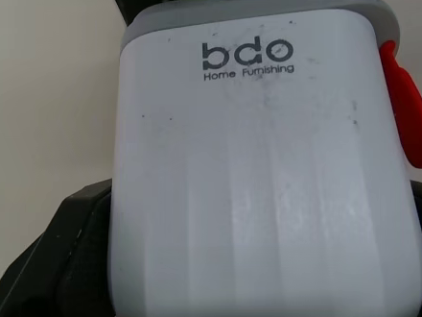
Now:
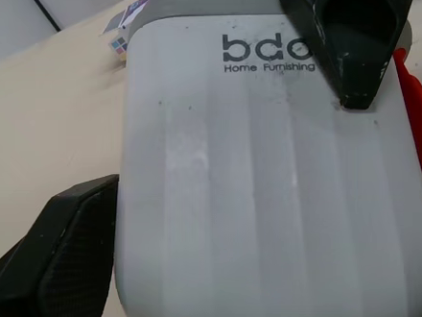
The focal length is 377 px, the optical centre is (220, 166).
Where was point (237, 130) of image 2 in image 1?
moved
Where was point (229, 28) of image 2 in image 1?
moved
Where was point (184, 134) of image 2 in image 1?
moved
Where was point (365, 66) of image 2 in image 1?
moved
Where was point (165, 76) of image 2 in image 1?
moved
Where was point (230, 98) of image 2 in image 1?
moved
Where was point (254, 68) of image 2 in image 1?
moved
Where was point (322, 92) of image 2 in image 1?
moved
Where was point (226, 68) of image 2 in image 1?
moved
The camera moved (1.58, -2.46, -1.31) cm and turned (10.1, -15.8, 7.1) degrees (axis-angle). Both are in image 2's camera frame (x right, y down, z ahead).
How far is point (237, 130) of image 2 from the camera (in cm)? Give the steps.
Same point in image 1: it moved, so can't triangulate
Depth: about 7.2 cm
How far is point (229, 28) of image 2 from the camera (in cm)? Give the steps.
Same point in image 1: it moved, so can't triangulate
Depth: about 8.0 cm
